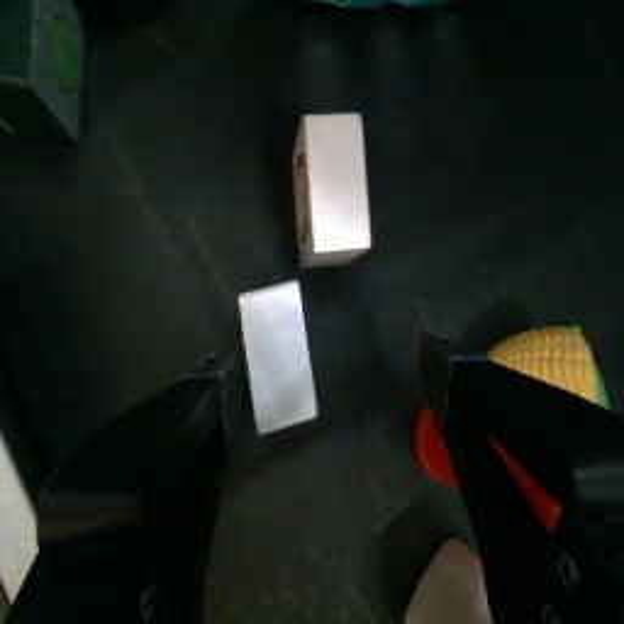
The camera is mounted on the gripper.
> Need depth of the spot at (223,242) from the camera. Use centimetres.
16.3
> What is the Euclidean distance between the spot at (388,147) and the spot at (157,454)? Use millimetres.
143
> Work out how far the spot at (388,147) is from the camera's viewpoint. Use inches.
7.0
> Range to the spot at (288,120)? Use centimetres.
17.0
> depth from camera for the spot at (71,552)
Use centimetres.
7.0
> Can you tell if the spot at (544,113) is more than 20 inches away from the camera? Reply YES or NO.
NO
